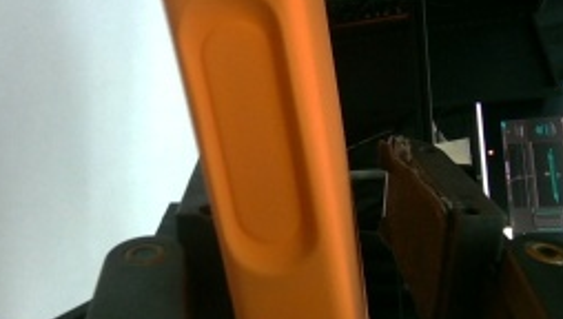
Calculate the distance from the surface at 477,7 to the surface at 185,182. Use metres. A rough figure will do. About 1.9 m
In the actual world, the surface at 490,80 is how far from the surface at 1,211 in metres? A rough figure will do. About 1.7 m
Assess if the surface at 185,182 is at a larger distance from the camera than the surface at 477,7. No
